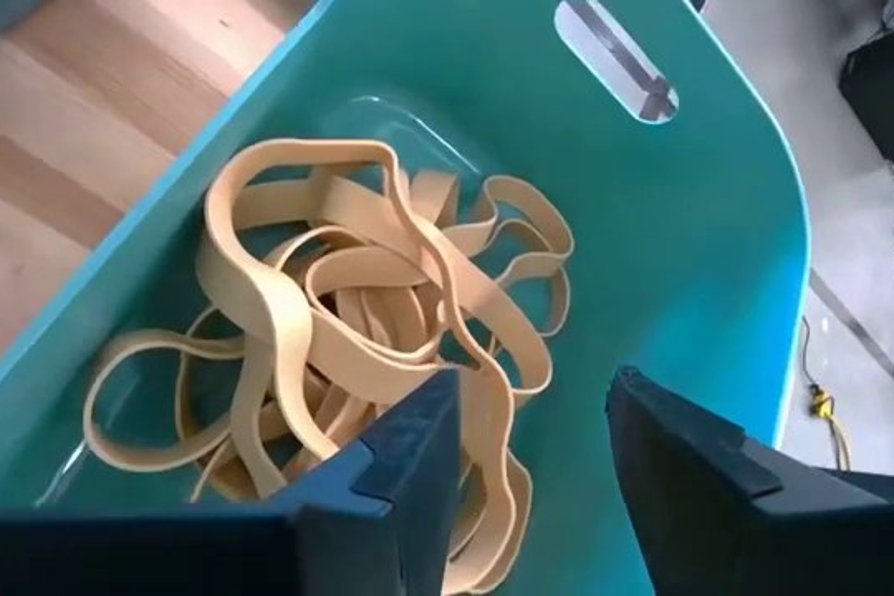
what correction lines the end effector up with the teal basket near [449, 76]? horizontal and vertical
Use a full sentence. For a straight-on approach to the teal basket, shift the end effector 2.8 cm to the left and 6.4 cm up.
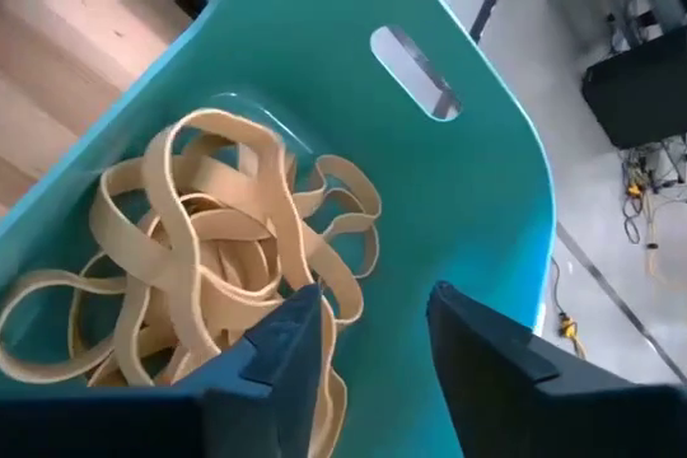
what correction lines the end effector up with the teal basket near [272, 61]? horizontal and vertical
Use a full sentence. For a straight-on approach to the teal basket, shift the end effector 4.6 cm to the left and 6.2 cm up.
